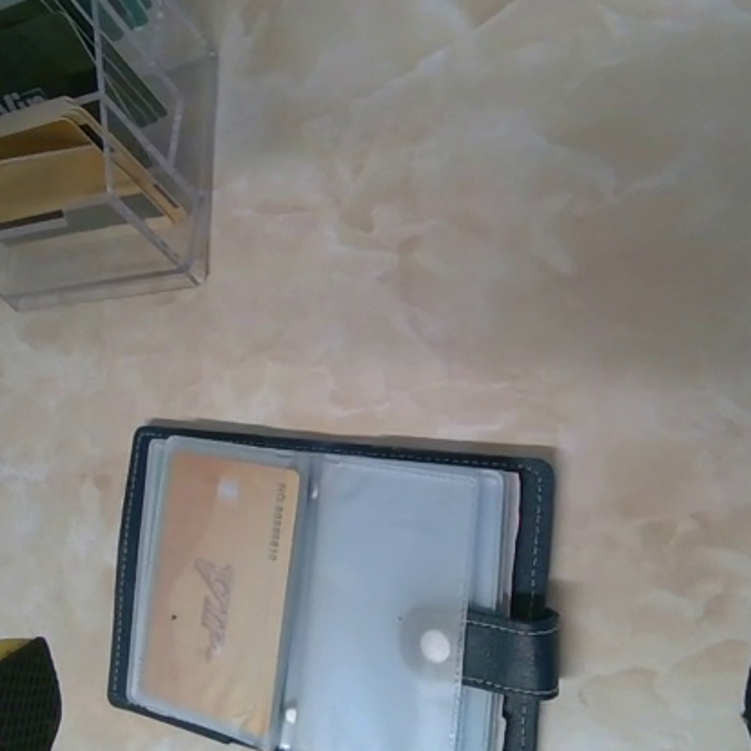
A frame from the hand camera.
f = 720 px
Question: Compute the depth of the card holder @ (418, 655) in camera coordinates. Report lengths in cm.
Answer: 20.7 cm.

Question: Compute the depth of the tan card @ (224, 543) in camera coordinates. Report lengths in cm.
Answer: 23.9 cm.

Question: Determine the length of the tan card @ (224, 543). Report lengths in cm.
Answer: 8.7 cm.

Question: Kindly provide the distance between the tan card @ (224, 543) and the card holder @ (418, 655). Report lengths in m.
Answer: 0.077 m.

